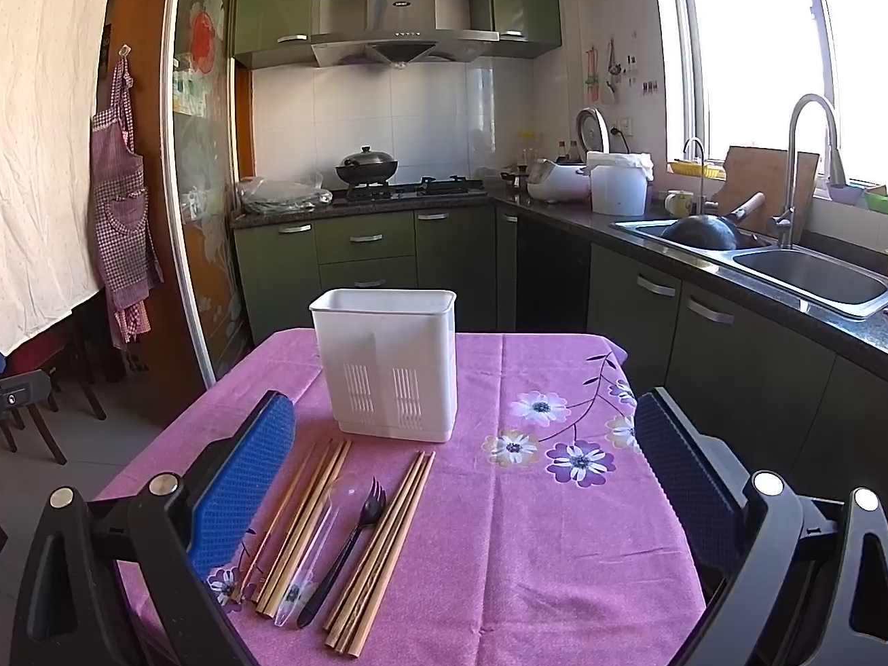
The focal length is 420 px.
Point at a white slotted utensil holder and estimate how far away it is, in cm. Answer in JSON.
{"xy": [389, 366], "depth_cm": 40.9}
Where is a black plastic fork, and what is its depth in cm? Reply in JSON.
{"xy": [348, 546], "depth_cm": 29.3}
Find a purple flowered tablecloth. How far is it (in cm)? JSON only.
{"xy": [531, 546], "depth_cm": 29.4}
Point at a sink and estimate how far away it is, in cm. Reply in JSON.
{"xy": [796, 268], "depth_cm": 83.3}
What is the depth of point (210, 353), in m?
1.41
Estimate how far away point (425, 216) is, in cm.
196.2
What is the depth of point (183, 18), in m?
1.12
